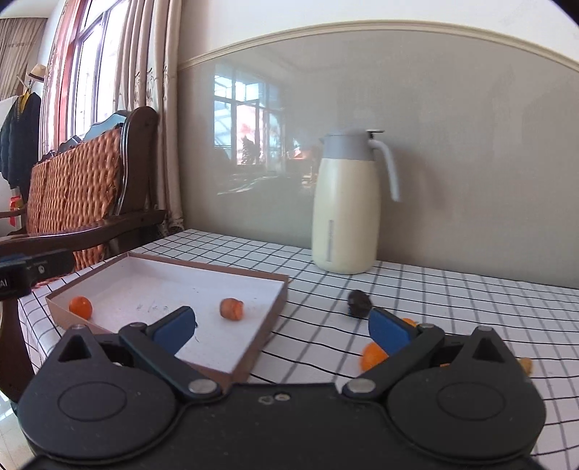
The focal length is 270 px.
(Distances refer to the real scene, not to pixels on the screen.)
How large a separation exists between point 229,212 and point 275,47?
1.612ft

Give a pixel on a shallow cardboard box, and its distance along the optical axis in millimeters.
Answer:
(274, 304), 334 millimeters

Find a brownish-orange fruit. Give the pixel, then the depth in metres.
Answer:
(231, 308), 0.351 metres

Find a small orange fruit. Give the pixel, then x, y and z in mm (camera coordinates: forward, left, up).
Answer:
(81,307), at (312, 298, -90)

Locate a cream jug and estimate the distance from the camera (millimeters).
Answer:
[347,205], 472 millimeters

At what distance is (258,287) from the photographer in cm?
41.6

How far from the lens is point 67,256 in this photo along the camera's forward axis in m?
0.165

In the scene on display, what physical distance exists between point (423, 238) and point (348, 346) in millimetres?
361

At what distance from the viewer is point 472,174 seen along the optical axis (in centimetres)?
46.1

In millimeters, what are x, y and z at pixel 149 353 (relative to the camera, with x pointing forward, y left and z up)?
(68, 39, -31)

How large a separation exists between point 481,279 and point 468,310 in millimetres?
153

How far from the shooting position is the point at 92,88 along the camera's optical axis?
3.770 ft

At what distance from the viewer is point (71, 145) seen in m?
0.978

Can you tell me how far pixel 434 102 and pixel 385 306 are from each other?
44.1cm

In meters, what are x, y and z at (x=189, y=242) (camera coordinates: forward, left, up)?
(0.696, 0.248, 0.010)

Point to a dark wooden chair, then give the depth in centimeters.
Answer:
(90, 195), 75.0 centimeters

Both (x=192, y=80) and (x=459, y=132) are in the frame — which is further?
(x=192, y=80)

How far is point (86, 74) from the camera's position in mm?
1364

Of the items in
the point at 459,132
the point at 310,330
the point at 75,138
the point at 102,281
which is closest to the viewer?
the point at 310,330

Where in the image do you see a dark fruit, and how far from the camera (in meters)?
(358, 303), 0.363 meters

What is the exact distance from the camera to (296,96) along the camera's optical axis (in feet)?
1.953

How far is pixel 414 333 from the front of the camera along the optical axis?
0.307ft

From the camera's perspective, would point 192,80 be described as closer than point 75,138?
Yes
